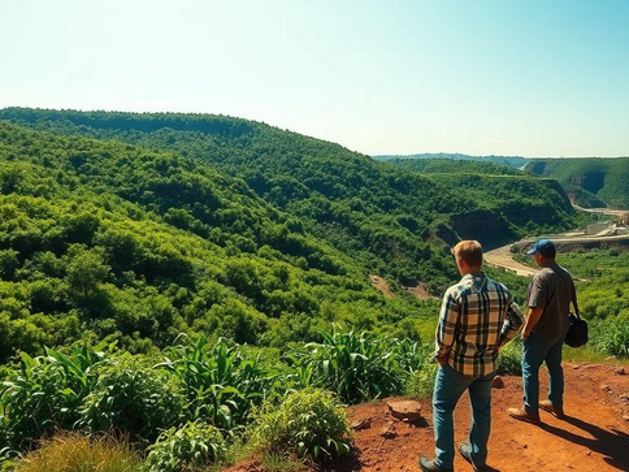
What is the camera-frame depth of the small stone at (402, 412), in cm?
487.9
